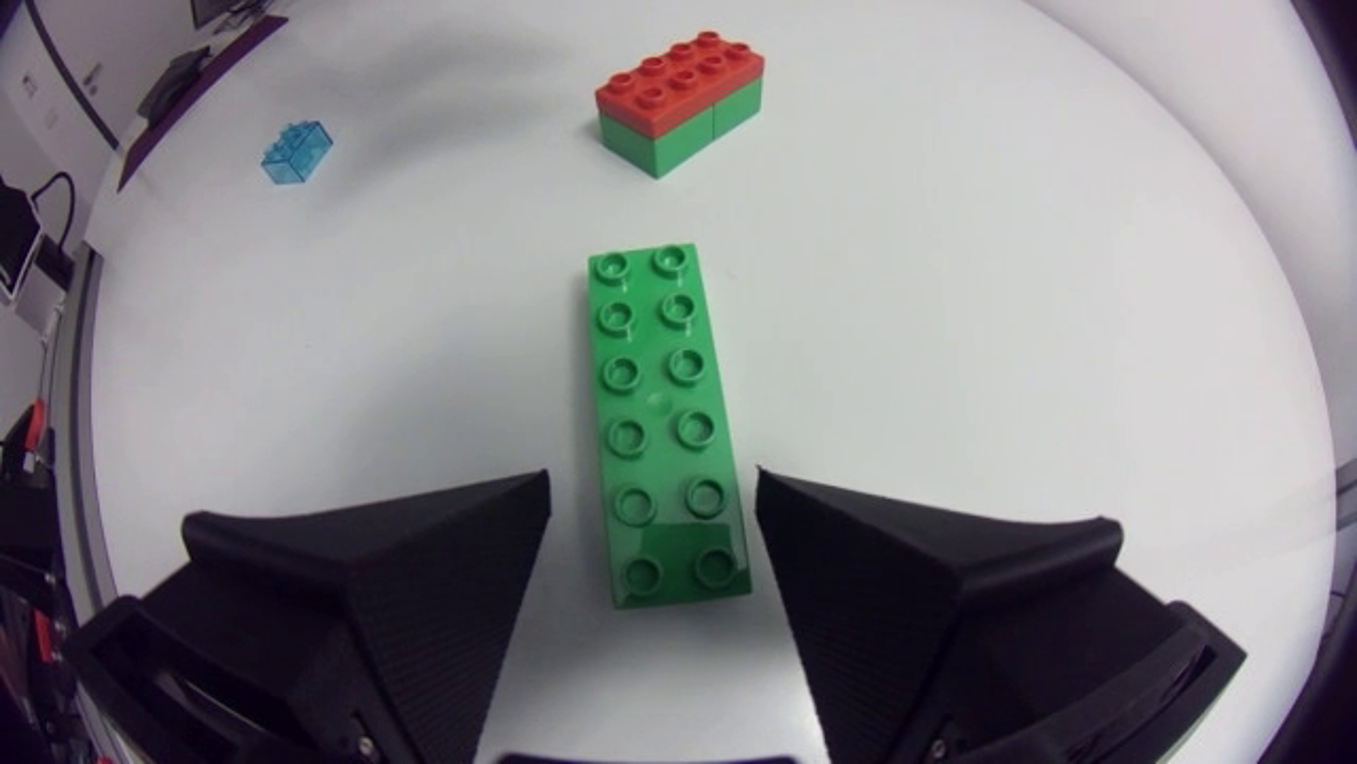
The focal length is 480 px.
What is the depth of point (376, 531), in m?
0.060
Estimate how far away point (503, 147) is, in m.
0.191
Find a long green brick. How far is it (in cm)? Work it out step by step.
Location: (668, 414)
Opposite edges: (599, 432), (725, 419)
Apparent span = sqrt((725 - 599)**2 + (432 - 419)**2) = 127 px
Real span ~ 3.0 cm
Distance from the camera = focal length * real span / apparent span = 480 * 3.0 / 127 = 11.3 cm
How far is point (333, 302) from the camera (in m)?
0.163
